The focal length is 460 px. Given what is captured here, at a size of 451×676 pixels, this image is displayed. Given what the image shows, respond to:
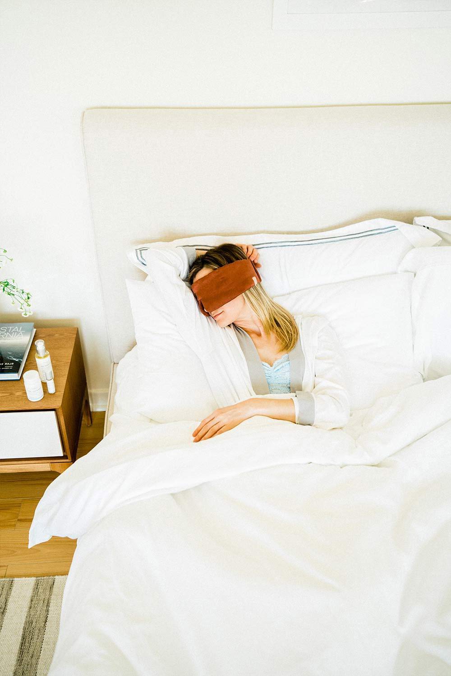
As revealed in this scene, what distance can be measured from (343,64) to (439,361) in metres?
1.00

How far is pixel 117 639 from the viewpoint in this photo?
833 mm

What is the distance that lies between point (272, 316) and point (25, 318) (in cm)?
101

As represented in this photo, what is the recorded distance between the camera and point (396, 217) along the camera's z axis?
1.65 meters

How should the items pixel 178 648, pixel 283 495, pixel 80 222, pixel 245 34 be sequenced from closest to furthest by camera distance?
1. pixel 178 648
2. pixel 283 495
3. pixel 245 34
4. pixel 80 222

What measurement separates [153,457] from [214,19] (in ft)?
4.21

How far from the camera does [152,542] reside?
95 centimetres

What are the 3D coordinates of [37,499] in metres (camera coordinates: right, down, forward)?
(-0.69, 0.59, 1.70)

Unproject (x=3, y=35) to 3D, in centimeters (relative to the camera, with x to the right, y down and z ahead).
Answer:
(-66, -90, 137)

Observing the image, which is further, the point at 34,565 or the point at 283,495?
the point at 34,565

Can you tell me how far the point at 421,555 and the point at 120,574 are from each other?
60 centimetres

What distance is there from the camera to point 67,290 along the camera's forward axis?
5.90 feet

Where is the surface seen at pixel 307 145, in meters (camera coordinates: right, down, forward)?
(0.27, -0.63, 1.50)

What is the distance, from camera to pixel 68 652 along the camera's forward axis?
834mm

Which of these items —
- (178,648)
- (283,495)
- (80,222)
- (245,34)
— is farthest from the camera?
(80,222)

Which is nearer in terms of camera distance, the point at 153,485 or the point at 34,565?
the point at 153,485

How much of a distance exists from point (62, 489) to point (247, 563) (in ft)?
1.61

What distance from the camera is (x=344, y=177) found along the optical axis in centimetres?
156

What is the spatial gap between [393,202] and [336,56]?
1.66 ft

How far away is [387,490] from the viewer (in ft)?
3.35

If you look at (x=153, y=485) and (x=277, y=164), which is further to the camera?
(x=277, y=164)

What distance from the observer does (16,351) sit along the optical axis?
1603 millimetres

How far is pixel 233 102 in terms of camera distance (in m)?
1.52
